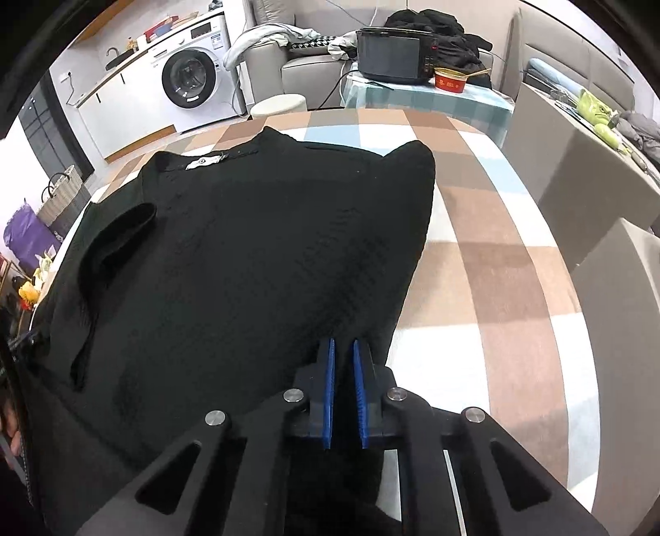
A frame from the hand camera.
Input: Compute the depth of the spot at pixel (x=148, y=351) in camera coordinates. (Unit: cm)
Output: 12.6 cm
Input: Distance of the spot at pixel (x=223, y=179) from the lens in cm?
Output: 21.0 cm
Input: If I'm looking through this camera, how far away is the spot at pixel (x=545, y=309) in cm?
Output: 13.3 cm
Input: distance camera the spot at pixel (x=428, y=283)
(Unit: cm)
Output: 15.3 cm
